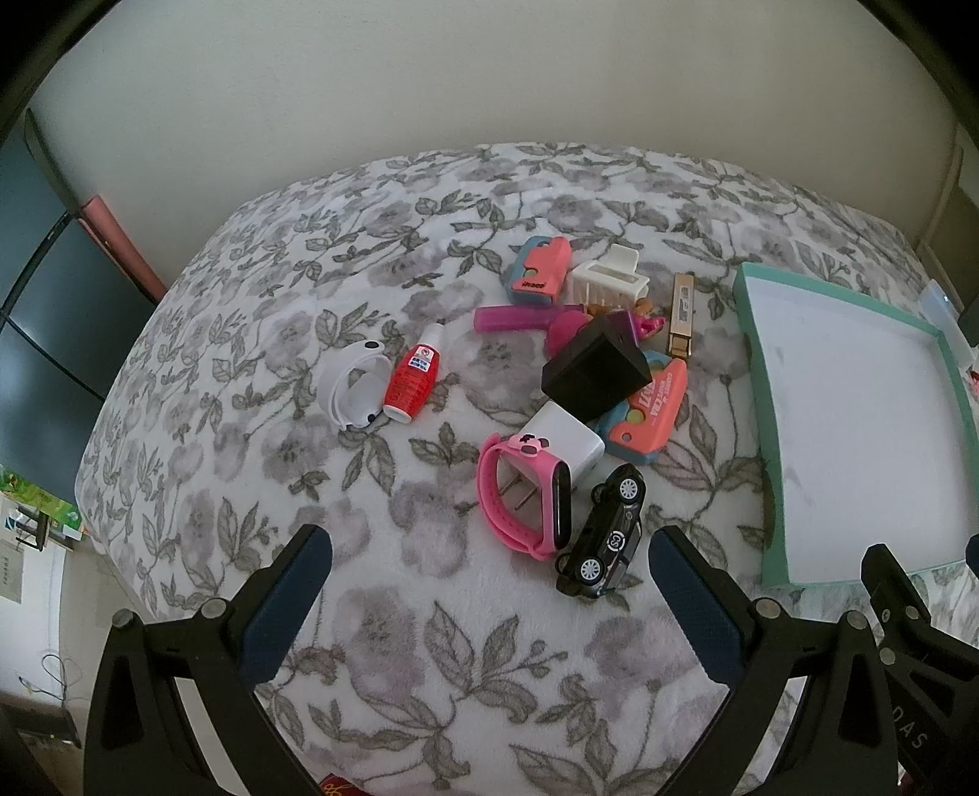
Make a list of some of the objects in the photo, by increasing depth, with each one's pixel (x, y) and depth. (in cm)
- black toy car: [603, 552]; 16.4 cm
- pink smartwatch: [529, 453]; 17.9 cm
- black cube: [600, 367]; 19.2 cm
- orange and blue eraser: [634, 431]; 19.9 cm
- white plastic box: [613, 280]; 23.9 cm
- red glue bottle: [412, 380]; 24.6 cm
- white watch band: [357, 406]; 26.0 cm
- orange and blue eraser: [538, 274]; 26.8 cm

